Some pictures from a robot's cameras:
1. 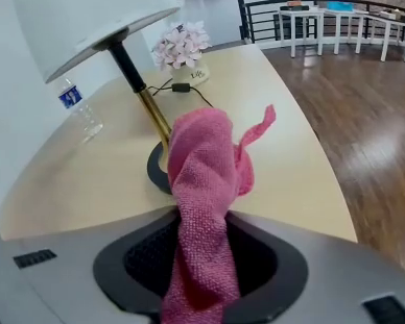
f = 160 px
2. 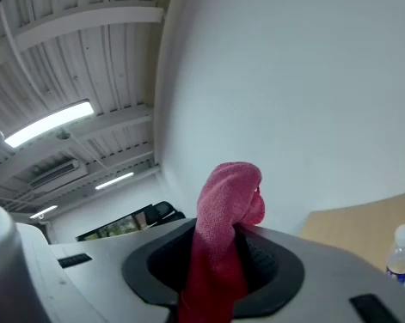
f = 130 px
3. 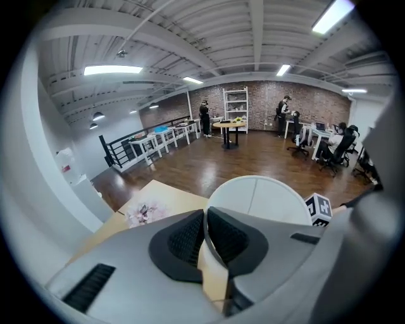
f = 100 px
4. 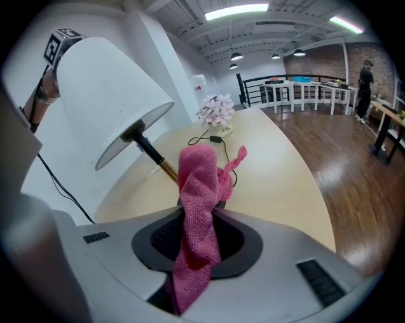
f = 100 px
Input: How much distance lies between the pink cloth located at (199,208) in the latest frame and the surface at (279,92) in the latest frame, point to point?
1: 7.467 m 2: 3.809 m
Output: 2
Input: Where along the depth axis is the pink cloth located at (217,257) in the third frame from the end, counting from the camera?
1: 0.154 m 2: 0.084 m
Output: 2
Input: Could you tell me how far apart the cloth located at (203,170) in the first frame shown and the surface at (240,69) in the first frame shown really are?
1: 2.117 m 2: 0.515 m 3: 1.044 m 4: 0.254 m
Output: 2
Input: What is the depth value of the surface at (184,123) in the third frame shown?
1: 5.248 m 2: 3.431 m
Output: 2
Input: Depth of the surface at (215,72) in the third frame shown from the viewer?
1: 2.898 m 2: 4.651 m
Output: 1
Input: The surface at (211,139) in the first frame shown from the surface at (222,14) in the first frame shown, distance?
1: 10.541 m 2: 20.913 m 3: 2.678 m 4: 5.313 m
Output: 4
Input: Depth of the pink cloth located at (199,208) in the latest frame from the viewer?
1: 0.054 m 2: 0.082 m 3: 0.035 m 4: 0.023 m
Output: 2
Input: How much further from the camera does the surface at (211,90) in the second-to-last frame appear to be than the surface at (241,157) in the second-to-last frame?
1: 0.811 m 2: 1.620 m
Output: 2
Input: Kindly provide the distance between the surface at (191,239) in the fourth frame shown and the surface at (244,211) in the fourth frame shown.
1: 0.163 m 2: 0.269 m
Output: 1
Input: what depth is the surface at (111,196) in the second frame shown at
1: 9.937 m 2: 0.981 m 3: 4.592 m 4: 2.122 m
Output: 3
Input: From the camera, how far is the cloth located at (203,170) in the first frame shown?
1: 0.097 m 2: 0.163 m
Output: 1
